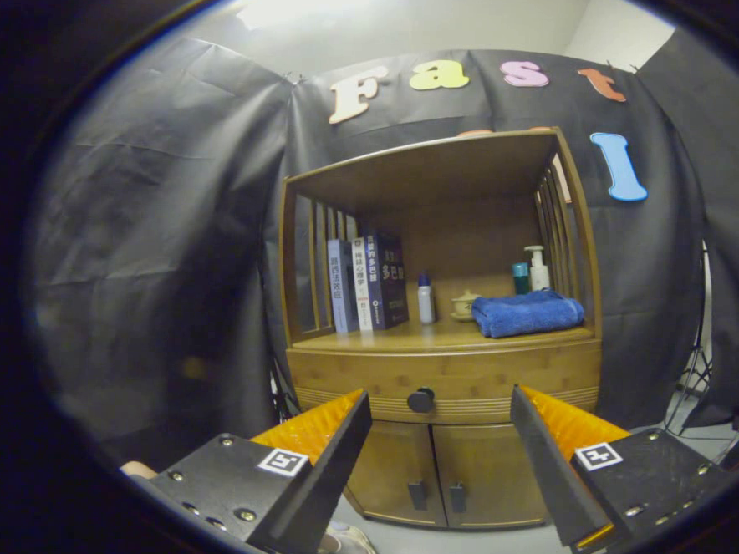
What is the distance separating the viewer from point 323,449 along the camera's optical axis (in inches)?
3.22

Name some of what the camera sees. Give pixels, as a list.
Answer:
- bench [435,335]

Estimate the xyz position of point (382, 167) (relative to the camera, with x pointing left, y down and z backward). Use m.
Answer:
(-0.015, -0.261, -0.532)

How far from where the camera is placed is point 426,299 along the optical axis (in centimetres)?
65.1

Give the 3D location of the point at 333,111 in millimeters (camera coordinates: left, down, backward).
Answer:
(227, -870, -1052)

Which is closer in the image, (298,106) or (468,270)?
(468,270)

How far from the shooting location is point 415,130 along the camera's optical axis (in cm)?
87.4

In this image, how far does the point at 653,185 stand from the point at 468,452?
3.548 feet

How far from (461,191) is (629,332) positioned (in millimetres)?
721

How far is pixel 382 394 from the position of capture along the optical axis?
408 millimetres

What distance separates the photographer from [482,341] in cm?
37.8

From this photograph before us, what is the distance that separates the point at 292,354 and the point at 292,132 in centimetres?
99.6

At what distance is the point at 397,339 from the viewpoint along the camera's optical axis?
0.491 metres

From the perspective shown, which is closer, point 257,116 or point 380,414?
point 380,414

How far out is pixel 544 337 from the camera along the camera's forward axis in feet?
1.079

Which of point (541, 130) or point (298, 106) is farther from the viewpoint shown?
point (298, 106)

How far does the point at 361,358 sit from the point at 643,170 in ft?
3.620

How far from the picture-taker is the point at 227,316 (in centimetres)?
73.6
